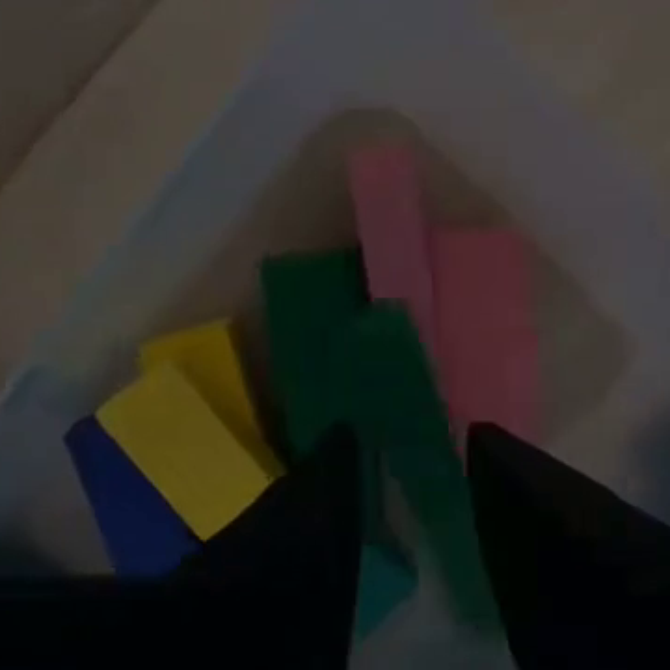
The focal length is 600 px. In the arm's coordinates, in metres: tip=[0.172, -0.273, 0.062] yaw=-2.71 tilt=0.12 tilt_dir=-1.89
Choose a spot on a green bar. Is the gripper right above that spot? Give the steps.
Green bar: pixel (404, 438)
Going straight down, the gripper lands at: (394, 381)
Offset right in the image ≈ 0.003 m
Offset up in the image ≈ -0.015 m
Image right, in the arm's axes = (cos(yaw), sin(yaw)) = (cos(-2.71), sin(-2.71)) = (-0.908, -0.418)
Image up, in the arm's axes = (-sin(yaw), cos(yaw)) = (0.418, -0.908)
Move = offset right · image right + offset up · image up = 0.003 · (-0.908, -0.418) + (-0.015) · (0.418, -0.908) = (-0.009, 0.012) m
Target = tip + move = (0.172, -0.273) + (-0.009, 0.012) = (0.163, -0.261) m
Length of the move = √((-0.009)² + 0.012²) = 0.015 m
Lined up (within 0.02 m)? 0.015 < 0.02, so yes
